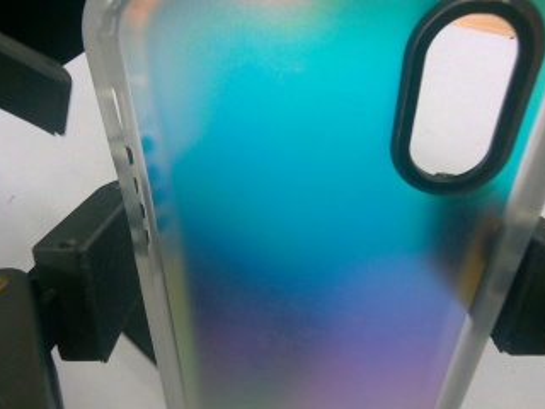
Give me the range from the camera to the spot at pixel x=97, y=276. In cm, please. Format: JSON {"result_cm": 7.0}
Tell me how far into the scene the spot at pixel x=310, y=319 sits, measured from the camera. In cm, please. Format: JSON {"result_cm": 8.4}
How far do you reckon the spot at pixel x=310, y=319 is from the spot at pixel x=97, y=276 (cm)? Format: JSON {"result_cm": 4.6}
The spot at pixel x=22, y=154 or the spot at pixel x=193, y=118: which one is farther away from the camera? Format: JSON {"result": "spot at pixel x=22, y=154"}
